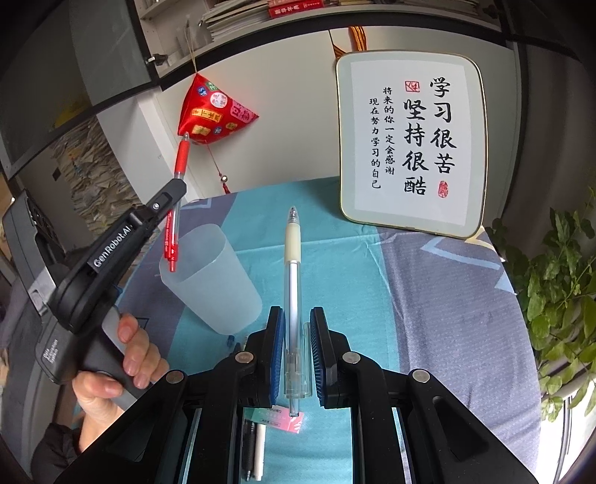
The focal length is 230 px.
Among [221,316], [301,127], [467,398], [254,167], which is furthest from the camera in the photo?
[254,167]

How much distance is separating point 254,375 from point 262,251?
0.243m

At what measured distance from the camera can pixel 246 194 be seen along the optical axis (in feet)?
1.470

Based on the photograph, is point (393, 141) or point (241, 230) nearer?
point (393, 141)

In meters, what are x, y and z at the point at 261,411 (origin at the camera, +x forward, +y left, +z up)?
(0.153, 0.028, -0.127)

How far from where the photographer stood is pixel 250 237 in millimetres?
341

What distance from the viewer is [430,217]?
0.816 feet

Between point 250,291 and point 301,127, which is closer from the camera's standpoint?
point 250,291

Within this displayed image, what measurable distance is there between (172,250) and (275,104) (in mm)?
499

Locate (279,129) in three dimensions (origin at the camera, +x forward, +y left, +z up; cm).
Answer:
(54.5, 4.3, 33.1)

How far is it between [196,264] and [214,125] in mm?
398

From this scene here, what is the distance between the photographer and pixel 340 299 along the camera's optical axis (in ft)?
0.759

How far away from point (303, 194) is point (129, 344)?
343 millimetres

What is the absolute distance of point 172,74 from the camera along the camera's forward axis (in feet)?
1.461

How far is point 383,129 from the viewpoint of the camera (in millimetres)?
239

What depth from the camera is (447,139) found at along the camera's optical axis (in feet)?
0.665

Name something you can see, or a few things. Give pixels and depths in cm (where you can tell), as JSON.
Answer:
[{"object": "frosted translucent cup", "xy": [211, 283], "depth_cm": 18.0}, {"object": "pink-green eraser", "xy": [287, 418]}, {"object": "cream grip", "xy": [291, 246], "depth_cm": 14.2}, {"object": "red hanging ornament", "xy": [214, 112], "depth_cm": 43.1}, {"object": "blue tablecloth", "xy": [353, 298], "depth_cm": 22.7}, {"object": "framed calligraphy board", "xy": [410, 138], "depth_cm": 22.7}]

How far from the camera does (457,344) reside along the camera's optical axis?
0.160 meters
